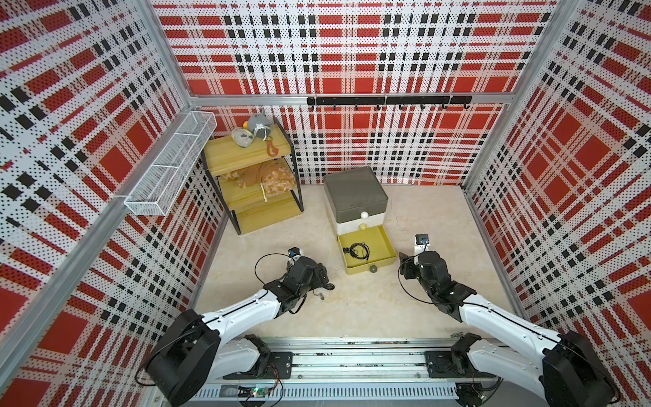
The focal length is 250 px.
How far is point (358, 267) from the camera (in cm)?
91.0
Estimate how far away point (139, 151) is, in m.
0.705
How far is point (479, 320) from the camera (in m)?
0.548
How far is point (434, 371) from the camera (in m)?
0.733
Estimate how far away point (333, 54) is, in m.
0.811
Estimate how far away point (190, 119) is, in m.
0.892
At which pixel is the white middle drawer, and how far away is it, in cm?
(378, 220), 94.1 cm
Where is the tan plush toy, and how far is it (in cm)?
(276, 176), 90.0 cm
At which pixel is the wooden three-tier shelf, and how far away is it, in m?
(257, 185), 0.967 m
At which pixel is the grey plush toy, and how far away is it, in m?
(259, 124), 0.873 m
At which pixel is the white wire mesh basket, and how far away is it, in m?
(155, 192), 0.701 m
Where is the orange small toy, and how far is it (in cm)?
(272, 151), 87.2 cm
